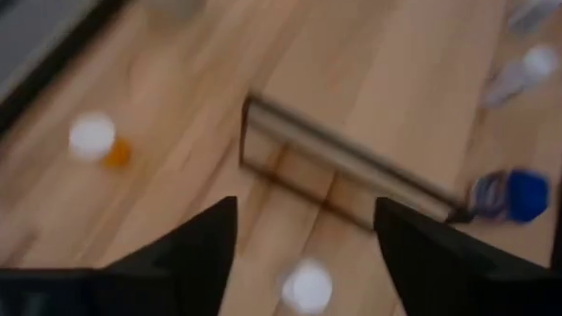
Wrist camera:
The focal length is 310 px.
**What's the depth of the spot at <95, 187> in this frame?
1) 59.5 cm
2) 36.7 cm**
2

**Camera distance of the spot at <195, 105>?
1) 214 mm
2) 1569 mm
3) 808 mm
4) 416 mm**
4

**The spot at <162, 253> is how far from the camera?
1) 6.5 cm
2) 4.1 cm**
1

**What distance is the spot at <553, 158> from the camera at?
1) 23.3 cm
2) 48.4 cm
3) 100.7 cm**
2

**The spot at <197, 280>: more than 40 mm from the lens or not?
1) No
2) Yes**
2

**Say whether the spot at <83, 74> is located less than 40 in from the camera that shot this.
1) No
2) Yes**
2

